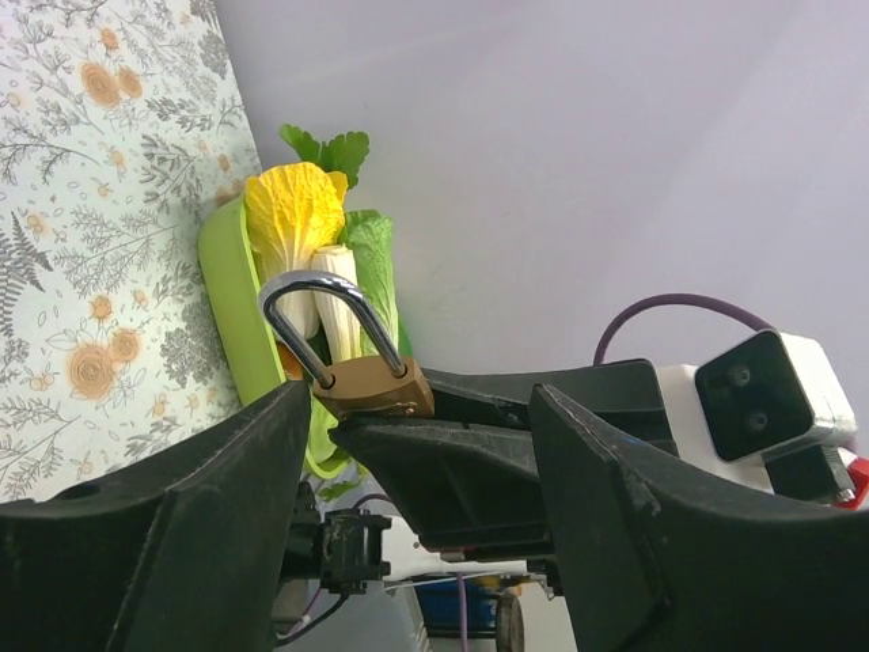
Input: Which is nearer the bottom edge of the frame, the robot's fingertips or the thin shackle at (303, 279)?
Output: The robot's fingertips.
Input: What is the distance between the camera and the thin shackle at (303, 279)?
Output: 11 cm.
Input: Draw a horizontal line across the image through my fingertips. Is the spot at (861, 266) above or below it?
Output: Above.
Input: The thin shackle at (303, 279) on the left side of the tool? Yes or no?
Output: Yes.
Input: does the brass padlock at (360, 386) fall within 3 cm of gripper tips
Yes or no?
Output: Yes.
